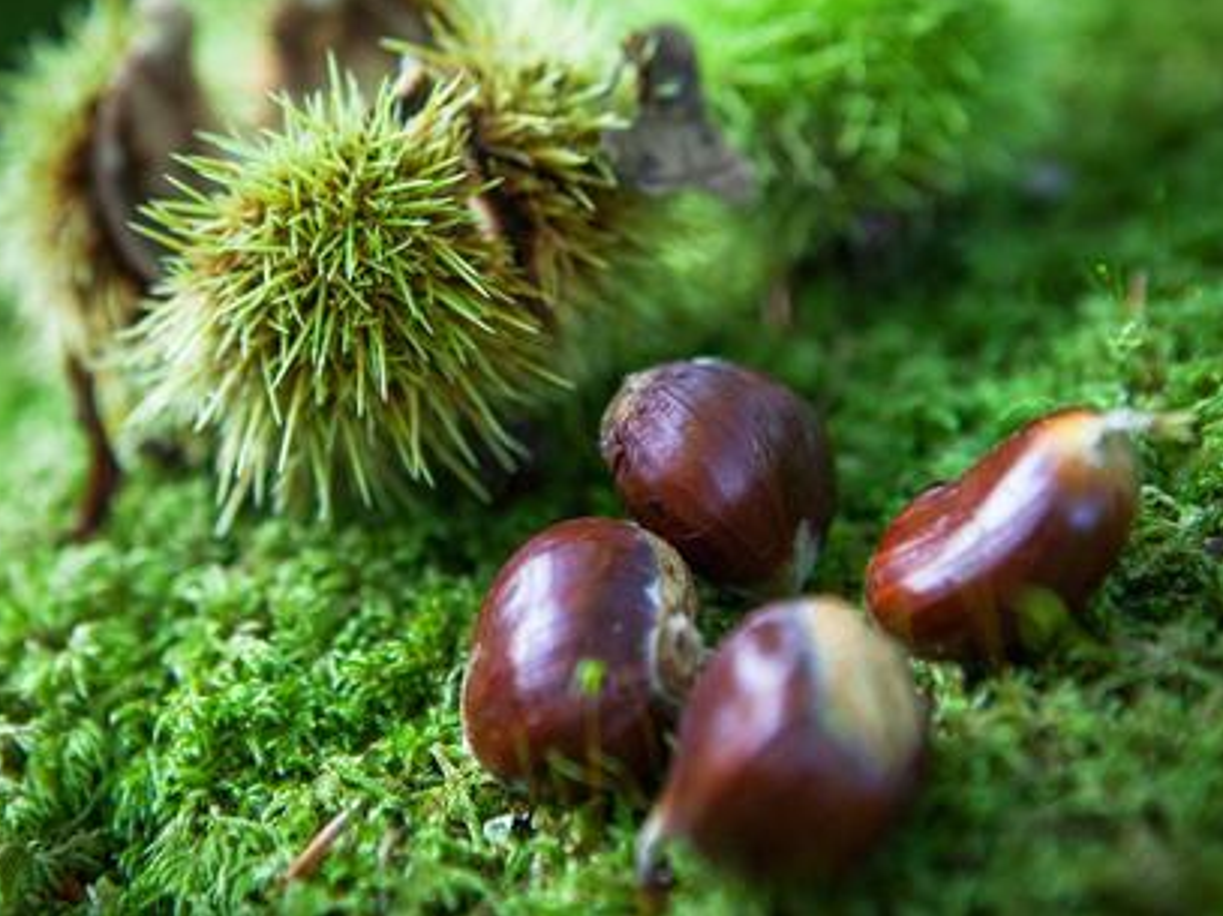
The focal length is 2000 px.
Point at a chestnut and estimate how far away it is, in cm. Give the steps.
Position in the image: (791, 746)
Endpoints: (653, 887), (878, 632)
Size in pixels = √((878 − 653)² + (887 − 632)²) = 340 px
Actual size ≈ 3.0 cm
Distance = focal length × actual size ÷ size in pixels = 2000 × 3.0 ÷ 340 = 17.6 cm
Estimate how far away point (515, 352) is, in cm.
22.2
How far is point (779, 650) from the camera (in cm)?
18.1
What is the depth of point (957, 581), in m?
0.19
